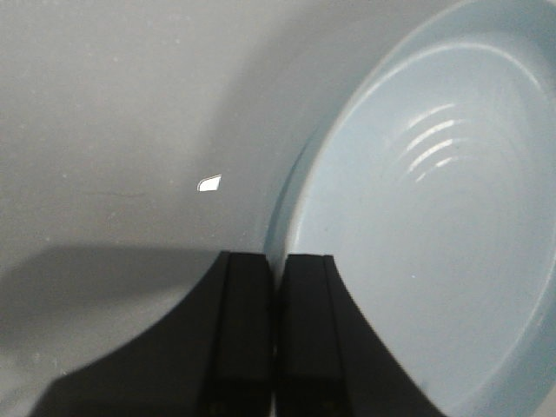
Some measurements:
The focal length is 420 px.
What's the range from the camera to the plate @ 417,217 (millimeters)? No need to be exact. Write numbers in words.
One hundred fifty-nine millimetres.
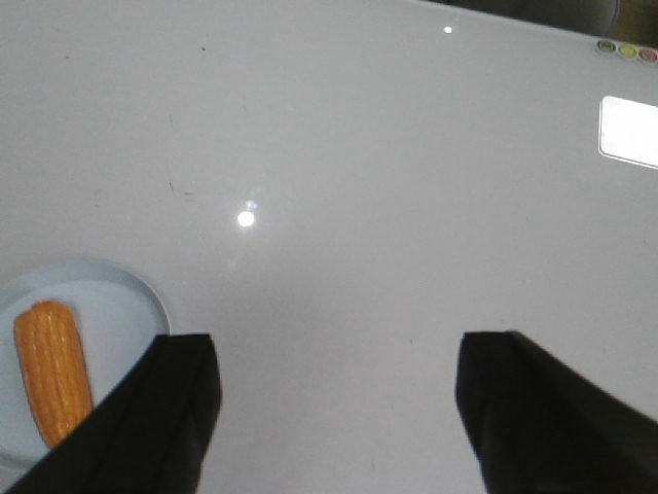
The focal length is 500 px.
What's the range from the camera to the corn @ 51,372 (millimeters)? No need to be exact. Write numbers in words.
Four hundred thirteen millimetres.
